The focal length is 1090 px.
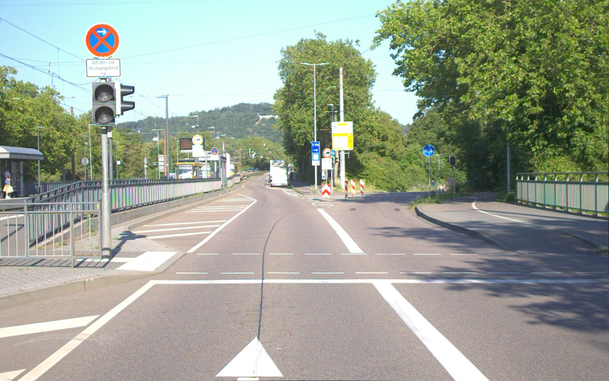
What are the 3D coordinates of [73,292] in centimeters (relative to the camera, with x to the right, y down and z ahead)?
(-291, 133, 1378)

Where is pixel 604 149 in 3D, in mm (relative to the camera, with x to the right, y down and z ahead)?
(12211, -1496, 44007)

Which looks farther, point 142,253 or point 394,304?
point 142,253

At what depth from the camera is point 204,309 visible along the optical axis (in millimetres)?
12485

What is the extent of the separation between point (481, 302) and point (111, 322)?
4.61 meters

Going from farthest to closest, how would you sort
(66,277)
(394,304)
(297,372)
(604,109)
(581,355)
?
1. (604,109)
2. (66,277)
3. (394,304)
4. (581,355)
5. (297,372)

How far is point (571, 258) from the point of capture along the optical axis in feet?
65.9

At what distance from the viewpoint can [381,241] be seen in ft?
81.5

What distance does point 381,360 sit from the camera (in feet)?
29.3

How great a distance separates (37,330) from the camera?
10702mm

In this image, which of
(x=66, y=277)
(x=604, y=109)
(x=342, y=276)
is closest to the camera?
(x=66, y=277)

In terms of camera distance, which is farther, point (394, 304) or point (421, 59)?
point (421, 59)

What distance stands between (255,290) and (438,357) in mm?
5693

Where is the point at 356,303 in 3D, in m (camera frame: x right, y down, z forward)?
(0.66, 1.40, 13.14)

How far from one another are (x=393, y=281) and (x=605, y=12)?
97.1 feet

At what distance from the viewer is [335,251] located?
2171 cm

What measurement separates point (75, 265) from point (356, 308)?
21.2ft

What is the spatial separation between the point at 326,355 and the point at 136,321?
3018 millimetres

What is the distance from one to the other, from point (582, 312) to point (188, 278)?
6.19 meters

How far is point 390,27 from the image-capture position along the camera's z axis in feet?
158

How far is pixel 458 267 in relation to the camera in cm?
1811

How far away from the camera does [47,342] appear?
32.9 feet

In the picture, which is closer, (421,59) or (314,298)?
(314,298)
